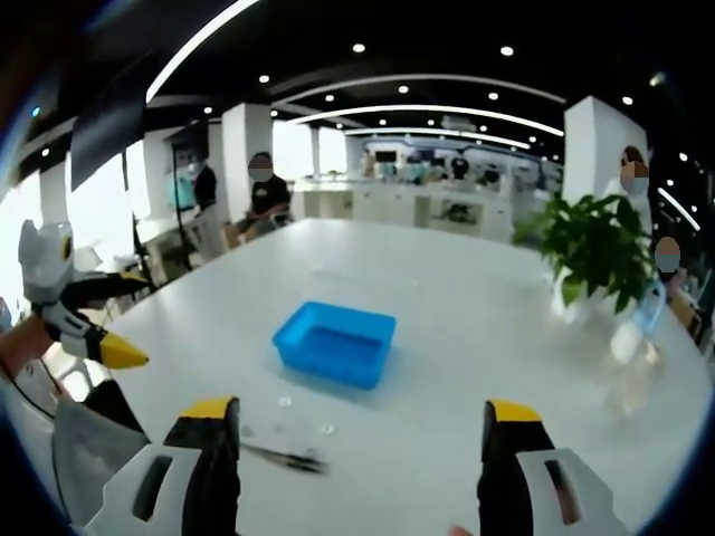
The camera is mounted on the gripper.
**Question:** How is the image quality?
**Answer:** Slightly blurry, with fisheye distortion

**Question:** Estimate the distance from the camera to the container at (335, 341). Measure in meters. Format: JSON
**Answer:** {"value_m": 0.41}

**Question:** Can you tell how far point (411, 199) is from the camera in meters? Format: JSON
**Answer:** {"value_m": 2.48}

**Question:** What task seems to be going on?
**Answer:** A gripper seems to be working over a table, perhaps to put small items into a bin.

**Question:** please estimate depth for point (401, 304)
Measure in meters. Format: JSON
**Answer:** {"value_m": 0.52}

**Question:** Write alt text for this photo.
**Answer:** A wide-angle view of a white table with a blue bin, a leafy plant and gripper jaws in a large, busy room.

